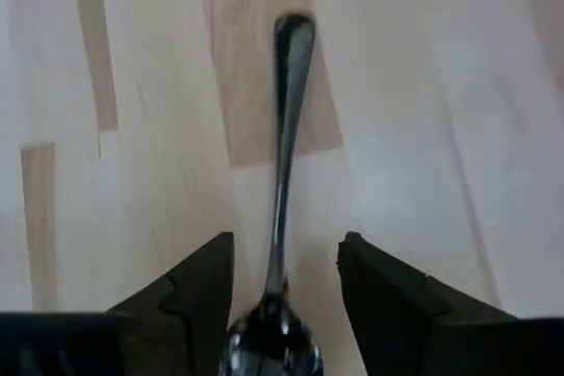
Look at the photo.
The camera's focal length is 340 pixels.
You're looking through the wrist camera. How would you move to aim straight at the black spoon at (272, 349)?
Left by 4 millimeters, then down by 38 millimeters.
